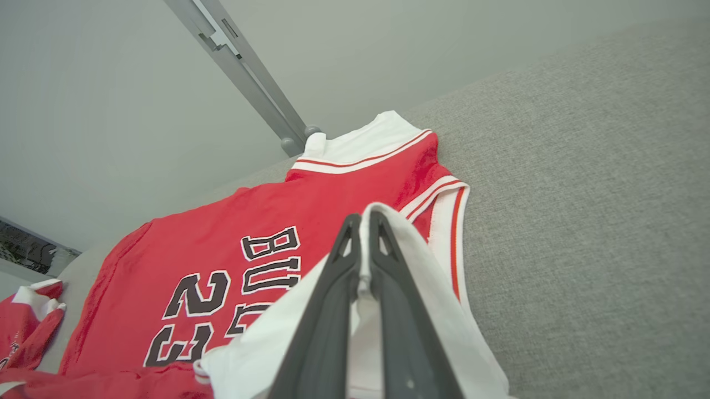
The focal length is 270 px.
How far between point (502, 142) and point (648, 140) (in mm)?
91

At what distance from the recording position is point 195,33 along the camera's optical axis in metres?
0.50

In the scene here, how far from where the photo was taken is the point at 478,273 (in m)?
0.17

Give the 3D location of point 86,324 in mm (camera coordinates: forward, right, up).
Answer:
(295, -304, -142)

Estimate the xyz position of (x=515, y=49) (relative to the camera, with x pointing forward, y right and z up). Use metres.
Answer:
(0.540, 0.320, 0.301)

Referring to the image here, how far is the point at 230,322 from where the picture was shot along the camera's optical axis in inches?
8.53

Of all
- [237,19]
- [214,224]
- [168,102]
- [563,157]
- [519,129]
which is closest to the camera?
[563,157]

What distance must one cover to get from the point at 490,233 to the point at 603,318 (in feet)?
0.23

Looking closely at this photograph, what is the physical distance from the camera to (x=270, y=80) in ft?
1.89

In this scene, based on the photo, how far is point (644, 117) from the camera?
0.19 m

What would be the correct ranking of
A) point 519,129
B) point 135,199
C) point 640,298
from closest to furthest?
point 640,298, point 519,129, point 135,199

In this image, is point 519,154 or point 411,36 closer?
point 519,154

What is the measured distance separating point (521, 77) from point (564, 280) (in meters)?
0.22

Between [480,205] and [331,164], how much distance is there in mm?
155

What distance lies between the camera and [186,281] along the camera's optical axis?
276 mm

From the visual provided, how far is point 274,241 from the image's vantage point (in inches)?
10.03

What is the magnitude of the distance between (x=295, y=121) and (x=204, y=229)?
40.0 cm

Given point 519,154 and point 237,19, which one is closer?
point 519,154

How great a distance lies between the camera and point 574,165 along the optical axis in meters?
0.19

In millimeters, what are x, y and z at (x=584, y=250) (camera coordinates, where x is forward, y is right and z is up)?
(153, 130, -30)

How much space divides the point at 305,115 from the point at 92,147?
0.55m

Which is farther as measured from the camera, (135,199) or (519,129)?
(135,199)

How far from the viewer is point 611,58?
241mm
